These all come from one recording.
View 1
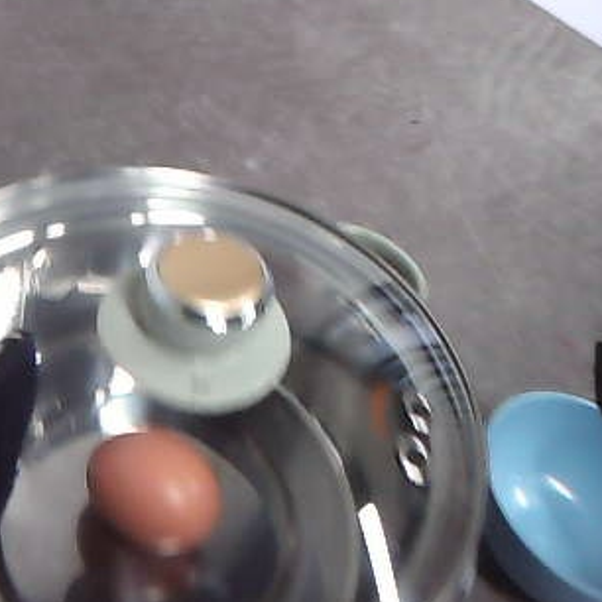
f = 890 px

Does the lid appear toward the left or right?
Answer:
left
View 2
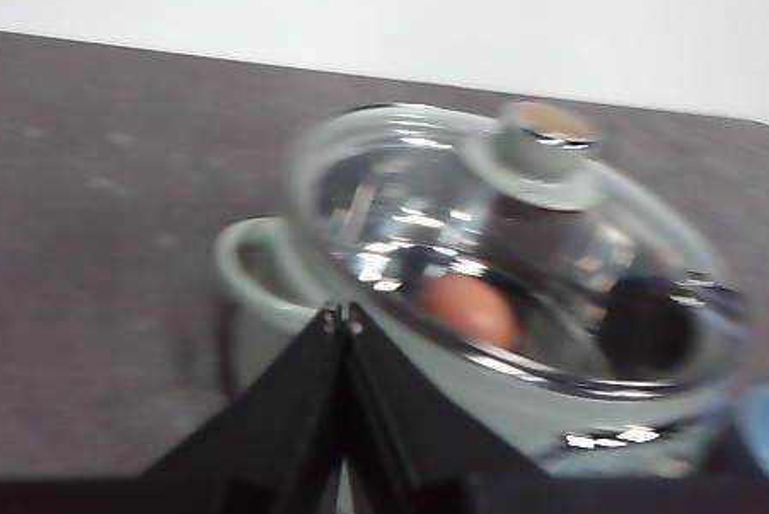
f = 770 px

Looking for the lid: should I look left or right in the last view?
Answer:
right
